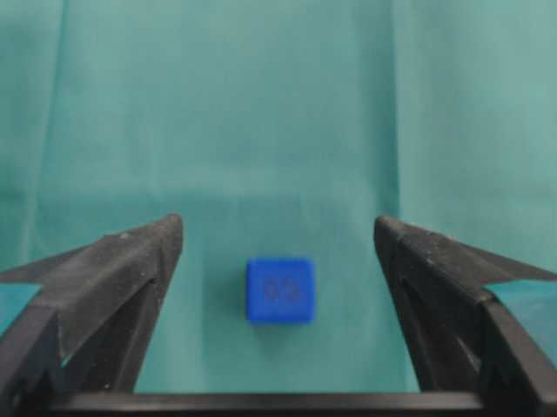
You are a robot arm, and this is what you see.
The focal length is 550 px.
Question: What's the range from the camera to the blue block at (278, 291)? I need it in metres.
Answer: The blue block at (278, 291) sits about 0.320 m away.

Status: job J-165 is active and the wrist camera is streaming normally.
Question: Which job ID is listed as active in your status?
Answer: J-165

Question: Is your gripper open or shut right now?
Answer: Open

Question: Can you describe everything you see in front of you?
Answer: I'm looking down at a teal cloth with visible creases, and a small blue block is lying on it. The dark jaws of my gripper reach in from the lower left and lower right, one on either side of the block.

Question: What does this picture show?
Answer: It shows a blue block on a creased teal cloth, seen between the two dark fingers of my gripper.

